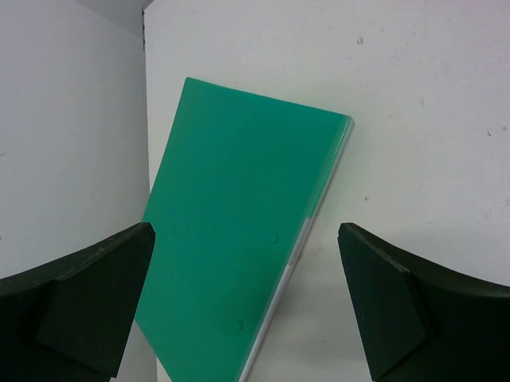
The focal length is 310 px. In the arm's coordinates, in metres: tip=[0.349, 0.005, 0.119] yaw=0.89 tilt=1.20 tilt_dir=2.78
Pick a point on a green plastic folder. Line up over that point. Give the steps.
Green plastic folder: at (250, 159)
Going straight down, the gripper lands at: (345, 239)
Error right in the picture ~ -0.079 m
Error up in the picture ~ 0.076 m
Picture right, in the arm's axes = (cos(yaw), sin(yaw)) = (cos(0.89), sin(0.89)) = (0.629, 0.777)
Picture up, in the arm's axes = (-sin(yaw), cos(yaw)) = (-0.777, 0.629)
Move = error right * picture right + error up * picture up = -0.079 * (0.629, 0.777) + 0.076 * (-0.777, 0.629) = (-0.109, -0.014) m
Target = tip + move = (0.349, 0.005) + (-0.109, -0.014) = (0.240, -0.009) m
Distance to move = sqrt((-0.109)**2 + (-0.014)**2) = 0.110 m
Lined up before the move (within 0.02 m)? 0.110 >= 0.02, so no
